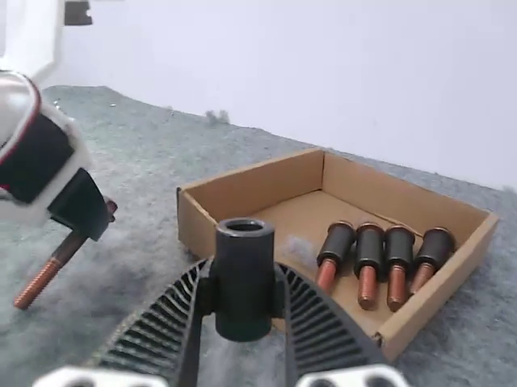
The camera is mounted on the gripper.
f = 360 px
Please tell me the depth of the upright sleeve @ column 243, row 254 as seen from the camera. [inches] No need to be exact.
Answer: about 4 inches
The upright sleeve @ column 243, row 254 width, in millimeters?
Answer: about 18 millimeters
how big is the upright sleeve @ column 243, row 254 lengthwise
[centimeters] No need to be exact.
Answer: about 4 centimeters
